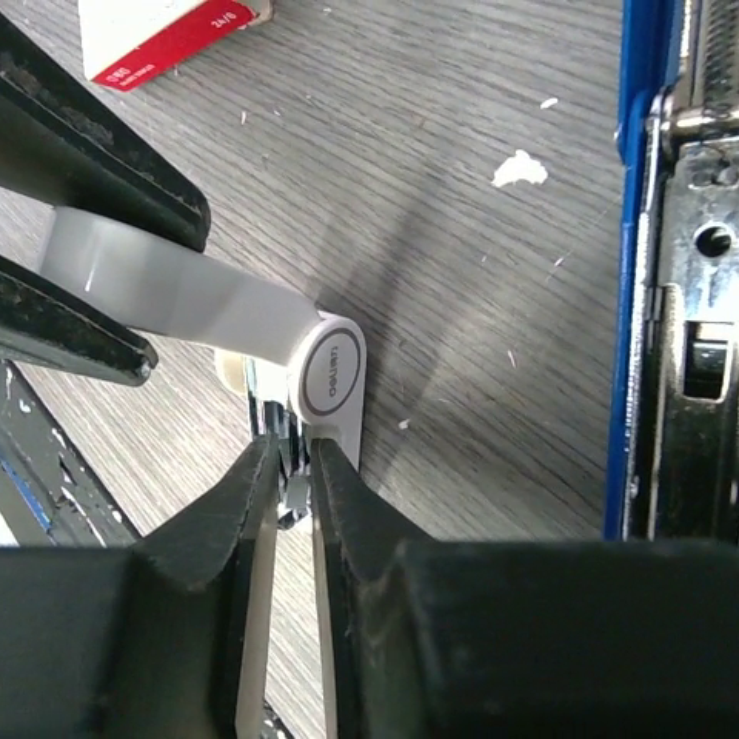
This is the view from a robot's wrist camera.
Distance from the end of the fingers to the red-and-white box at (174, 31), please. (Unit: metres) Number only.

0.114

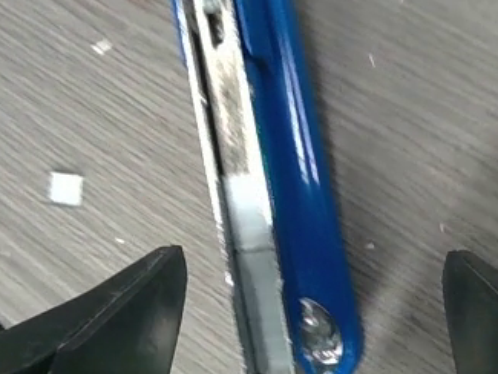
Distance from the end of the fingers to the staples at (252, 226), please. (Unit: metres) Number only.

0.026

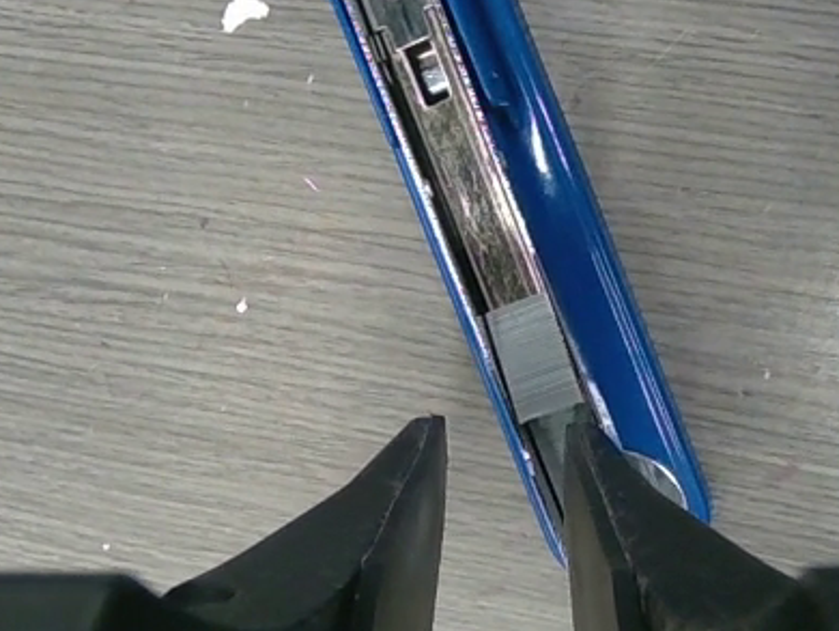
Distance from the end of the fingers to the blue stapler at (560, 201), please. (Unit: metres) Number only.

0.049

